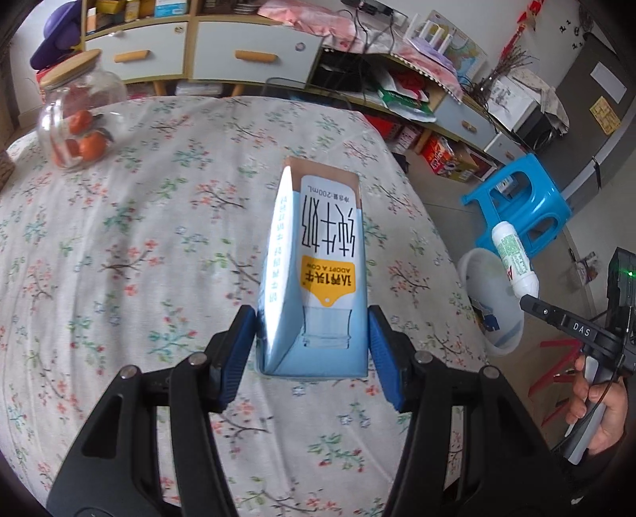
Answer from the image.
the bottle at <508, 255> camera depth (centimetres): 22
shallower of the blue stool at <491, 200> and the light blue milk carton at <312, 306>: light blue milk carton
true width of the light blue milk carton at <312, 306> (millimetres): 49
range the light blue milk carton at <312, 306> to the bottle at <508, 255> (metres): 0.26
